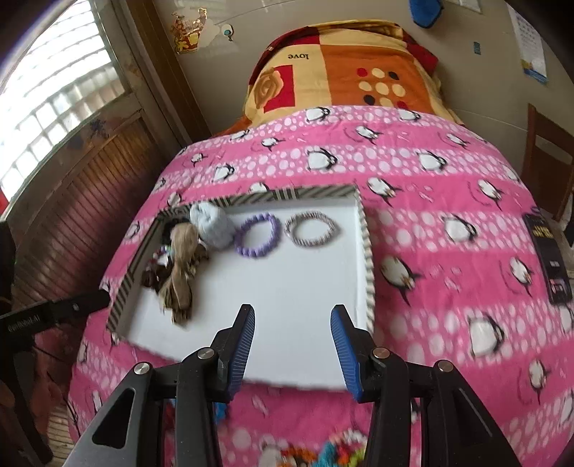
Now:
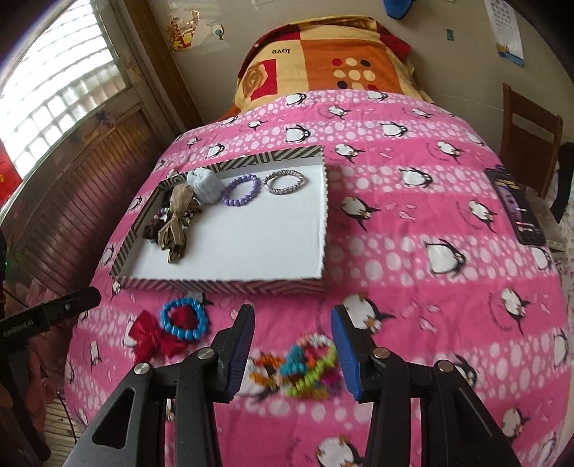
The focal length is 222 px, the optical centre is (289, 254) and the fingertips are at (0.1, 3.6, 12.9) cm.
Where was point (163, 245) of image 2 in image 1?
[165, 305]
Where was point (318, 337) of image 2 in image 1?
[352, 433]
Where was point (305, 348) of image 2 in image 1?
[338, 446]
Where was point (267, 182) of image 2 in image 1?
[289, 227]
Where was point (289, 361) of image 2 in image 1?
[322, 460]
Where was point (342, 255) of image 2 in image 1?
[382, 337]
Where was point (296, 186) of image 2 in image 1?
[326, 238]
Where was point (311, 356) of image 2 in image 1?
[344, 452]
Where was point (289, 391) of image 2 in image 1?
out of view
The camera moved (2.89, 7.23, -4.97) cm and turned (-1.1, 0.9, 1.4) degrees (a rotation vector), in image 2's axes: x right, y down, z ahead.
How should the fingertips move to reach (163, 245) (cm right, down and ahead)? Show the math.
Match in image 1: (165, 305)
Lens distortion: too large to triangulate
Depth by eye ≈ 27.6 cm
Right of the camera ≈ -17.6 cm
Down from the camera ≈ -1.3 cm
Offset = (right, down, depth) - fingertips = (-17.6, -1.3, 27.6) - (0.1, 3.6, 12.9) = (-17.7, -4.9, 14.7) cm
Between the fingers? no
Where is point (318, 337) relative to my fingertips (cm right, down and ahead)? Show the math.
Match in image 1: (352, 433)
Lens distortion: too large to triangulate
Depth by eye ≈ 18.8 cm
Right of the camera ≈ 2.6 cm
Down from the camera ≈ 7.4 cm
Offset = (right, down, depth) - fingertips = (2.6, 7.4, 18.8) - (0.1, 3.6, 12.9) = (2.5, 3.8, 5.9) cm
Between the fingers? no
